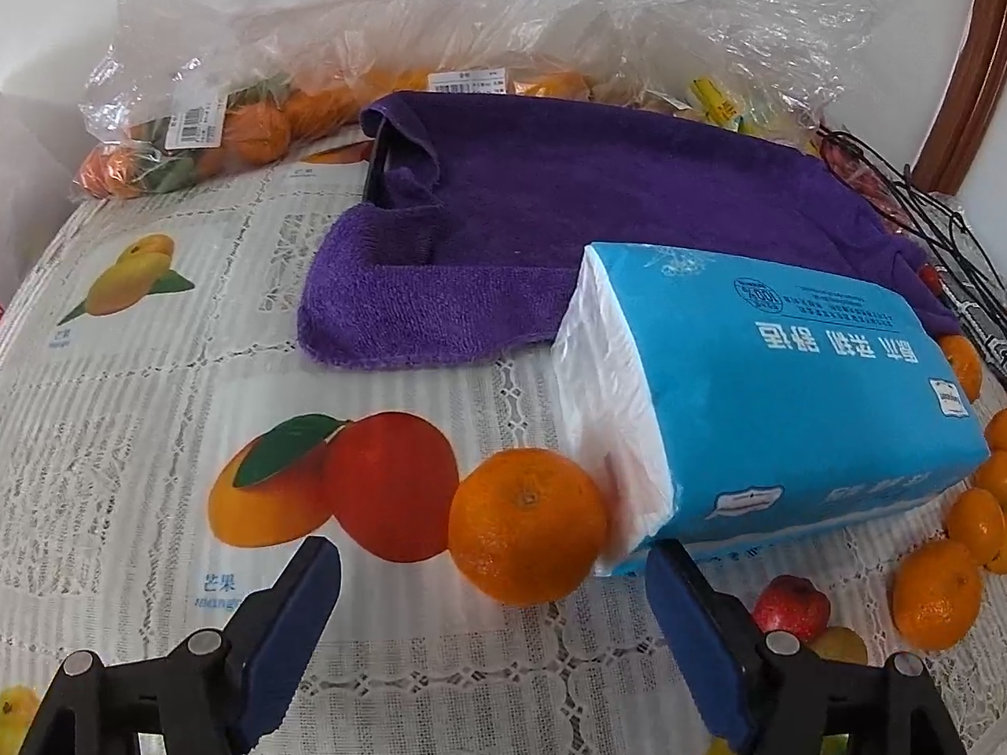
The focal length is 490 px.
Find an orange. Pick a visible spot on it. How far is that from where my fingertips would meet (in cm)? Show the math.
Where the fingertips would meet: pixel (493, 544), depth ≈ 13.1 cm
Orange: pixel (529, 522), depth ≈ 11.2 cm
Ahead = object depth − fingertip depth = 11.2 − 13.1 = -1.9 cm
Right of the fingertips ≈ 0.9 cm
Down from the fingertips ≈ -1.0 cm
Total distance = √(ahead² + right² + down²) = √((-1.9)² + 0.9² + (-1.0)²) = 2.3 cm
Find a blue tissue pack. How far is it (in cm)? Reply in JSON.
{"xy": [743, 401], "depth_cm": 10.0}
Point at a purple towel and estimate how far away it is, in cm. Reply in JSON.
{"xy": [498, 188], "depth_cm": 24.7}
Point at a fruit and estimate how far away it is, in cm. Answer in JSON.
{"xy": [791, 604], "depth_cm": 11.2}
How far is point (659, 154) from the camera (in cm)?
29.8
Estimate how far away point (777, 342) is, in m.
0.111
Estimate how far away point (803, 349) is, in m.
0.112
